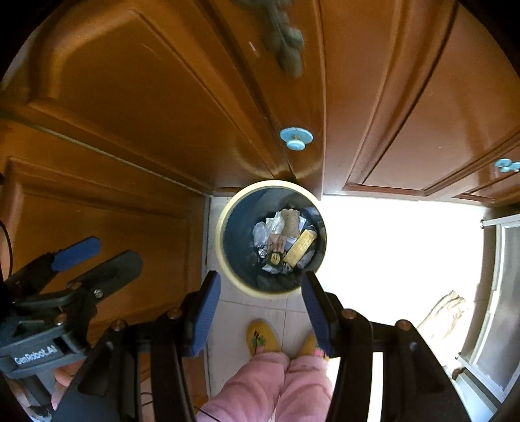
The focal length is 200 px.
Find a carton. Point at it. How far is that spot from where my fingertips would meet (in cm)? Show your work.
Where the fingertips would meet: at (262, 277), depth ≈ 12.9 cm
Carton: at (299, 246), depth ≈ 55.7 cm
Ahead = object depth − fingertip depth = 55.7 − 12.9 = 42.8 cm
Right of the fingertips ≈ 10.8 cm
Down from the fingertips ≈ 3.3 cm
Total distance = √(ahead² + right² + down²) = √(42.8² + 10.8² + 3.3²) = 44.3 cm
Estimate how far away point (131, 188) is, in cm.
34.7
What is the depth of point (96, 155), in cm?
25.0
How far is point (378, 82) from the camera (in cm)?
11.4
